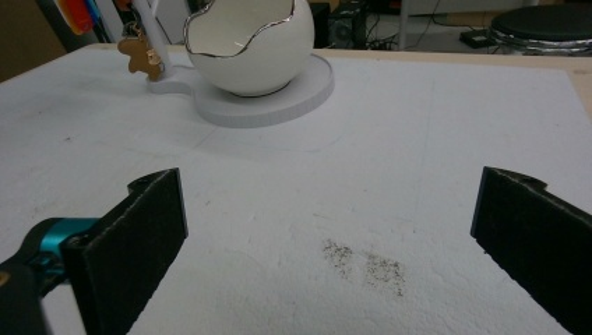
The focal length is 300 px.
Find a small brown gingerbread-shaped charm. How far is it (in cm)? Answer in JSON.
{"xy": [131, 46], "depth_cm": 36.2}
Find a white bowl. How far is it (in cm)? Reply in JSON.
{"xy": [238, 66], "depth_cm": 27.6}
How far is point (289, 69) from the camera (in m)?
0.299
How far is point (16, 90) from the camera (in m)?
0.478
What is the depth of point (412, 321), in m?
0.153
